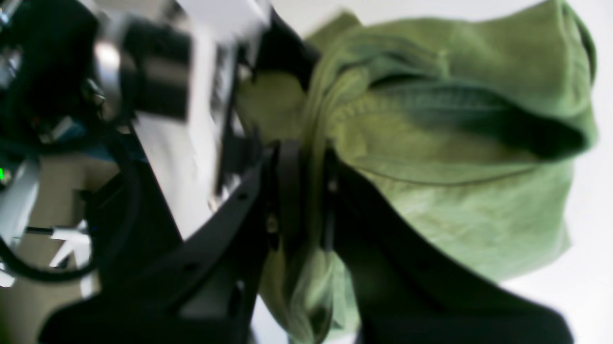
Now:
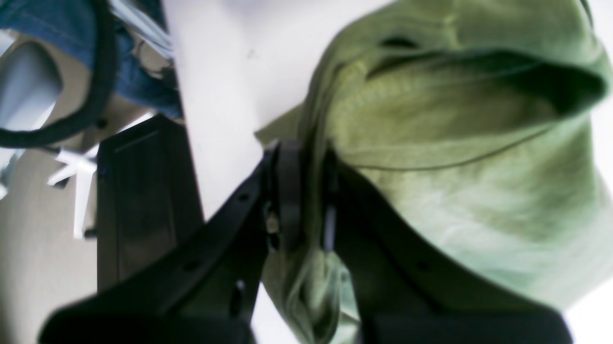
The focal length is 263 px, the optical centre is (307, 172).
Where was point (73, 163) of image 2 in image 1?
[68, 238]
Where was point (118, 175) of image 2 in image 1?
[108, 228]
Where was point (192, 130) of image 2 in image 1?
[145, 146]
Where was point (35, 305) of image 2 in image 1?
out of view
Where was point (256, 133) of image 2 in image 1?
hidden
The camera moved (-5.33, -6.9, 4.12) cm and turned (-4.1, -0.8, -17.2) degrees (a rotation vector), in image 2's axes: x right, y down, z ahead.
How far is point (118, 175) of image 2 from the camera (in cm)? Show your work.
Same point in image 1: (108, 228)
Lens distortion: small
Without the rotation = (108, 228) rotated by (4.1, 0.8, 17.2) degrees = (110, 149)
Shift in y = 149 - 175 = -26 px
Pixels from centre = 149 - 172 = -23 px
Depth = (focal length * move down - pixels from centre * move ahead) / shift = (263 * (-6.9) - (-23) * 4.12) / (-26) = (-1814.7 - (-94.76)) / (-26) = -1719.94 / (-26) = 66.2 cm
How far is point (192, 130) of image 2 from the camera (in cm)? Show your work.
Same point in image 1: (145, 146)
Lens distortion: small
Without the rotation = (145, 146) rotated by (4.1, 0.8, 17.2) degrees = (165, 81)
Shift in y = 81 - 130 = -49 px
Pixels from centre = 81 - 172 = -91 px
Depth = (focal length * move down - pixels from centre * move ahead) / shift = (263 * (-6.9) - (-91) * 4.12) / (-49) = (-1814.7 - (-374.92)) / (-49) = -1439.78 / (-49) = 29.4 cm
